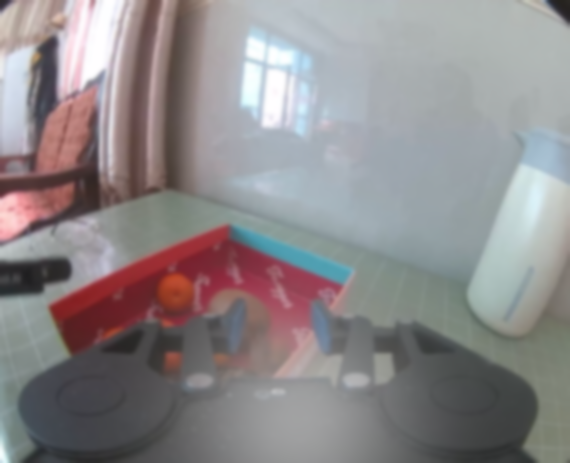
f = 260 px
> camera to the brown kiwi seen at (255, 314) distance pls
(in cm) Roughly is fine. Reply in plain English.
The range from the camera to the brown kiwi seen at (255, 314) is 21 cm.
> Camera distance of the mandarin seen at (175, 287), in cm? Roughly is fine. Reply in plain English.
Measured from the camera, the mandarin seen at (175, 287) is 24 cm away.
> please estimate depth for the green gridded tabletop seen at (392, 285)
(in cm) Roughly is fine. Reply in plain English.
The picture puts the green gridded tabletop seen at (392, 285) at a depth of 34 cm.
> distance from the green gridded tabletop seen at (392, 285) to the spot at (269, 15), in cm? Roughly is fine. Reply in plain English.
Taking depth into account, the green gridded tabletop seen at (392, 285) and the spot at (269, 15) are 56 cm apart.
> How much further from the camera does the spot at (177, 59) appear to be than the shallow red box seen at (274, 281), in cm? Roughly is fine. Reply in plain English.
The depth gap between the shallow red box seen at (274, 281) and the farther spot at (177, 59) is 25 cm.
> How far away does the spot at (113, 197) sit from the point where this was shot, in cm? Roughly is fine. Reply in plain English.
Looking through the camera, the spot at (113, 197) is about 61 cm away.
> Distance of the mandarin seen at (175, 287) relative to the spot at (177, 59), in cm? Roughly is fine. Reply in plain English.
The straight-line distance between the spot at (177, 59) and the mandarin seen at (175, 287) is 66 cm.
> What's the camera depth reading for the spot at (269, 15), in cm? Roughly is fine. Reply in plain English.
The distance from the camera to the spot at (269, 15) is 40 cm.
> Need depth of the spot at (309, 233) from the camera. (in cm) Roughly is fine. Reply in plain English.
The spot at (309, 233) is at a depth of 47 cm.
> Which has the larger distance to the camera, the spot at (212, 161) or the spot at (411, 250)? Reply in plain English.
Depth comparison of the spot at (212, 161) and the spot at (411, 250): the farther is the spot at (212, 161).
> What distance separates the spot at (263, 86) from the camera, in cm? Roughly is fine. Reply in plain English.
The scene depth at the spot at (263, 86) is 47 cm.
